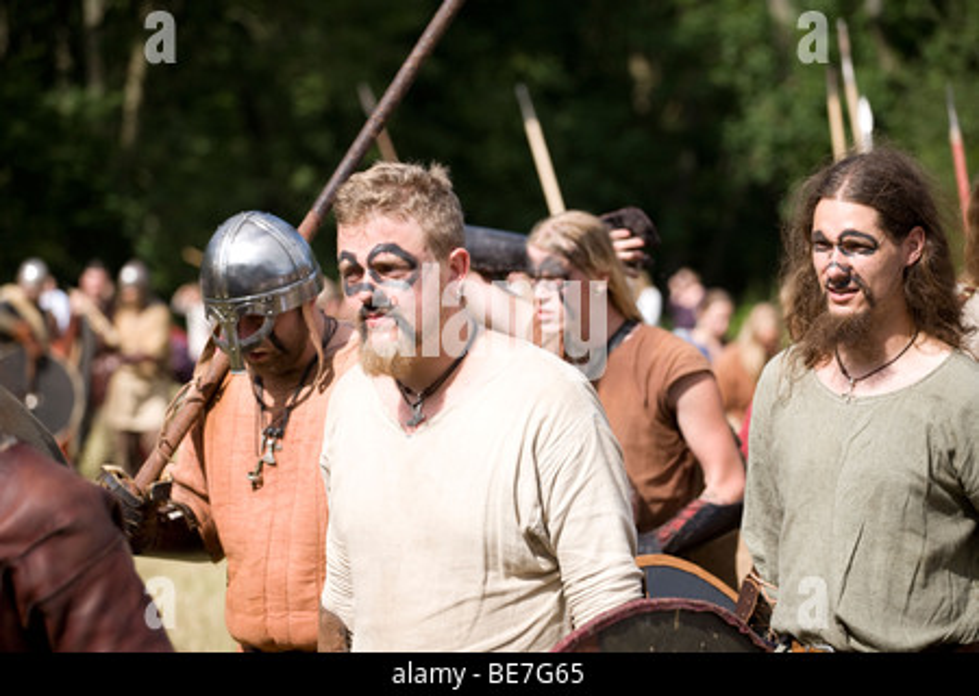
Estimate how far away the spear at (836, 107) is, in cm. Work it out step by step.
Opposite edges: (828, 64), (840, 159)
Actual size ≈ 39.2 cm
Size in the image = √((840 - 828)² + (159 - 64)²) = 96 px
Focal length ≈ 1590 px
Distance from the camera = focal length · actual size / size in the image = 1590 · 39.2 / 96 = 649.3 cm
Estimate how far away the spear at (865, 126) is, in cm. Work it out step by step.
Opposite edges: (865, 95), (866, 151)
Actual size ≈ 21.6 cm
Size in the image = √((866 - 865)² + (151 - 95)²) = 56 px
Distance from the camera = focal length · actual size / size in the image = 1590 · 21.6 / 56 = 613.3 cm
